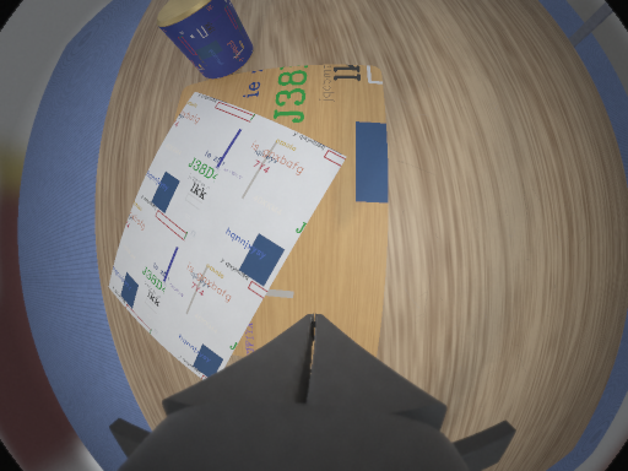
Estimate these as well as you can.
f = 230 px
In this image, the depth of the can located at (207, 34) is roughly 15 centimeters.
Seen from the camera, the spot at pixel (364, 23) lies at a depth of 20 centimeters.
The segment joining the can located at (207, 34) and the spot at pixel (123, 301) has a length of 34 centimeters.
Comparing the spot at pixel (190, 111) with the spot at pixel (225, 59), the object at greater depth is the spot at pixel (190, 111).
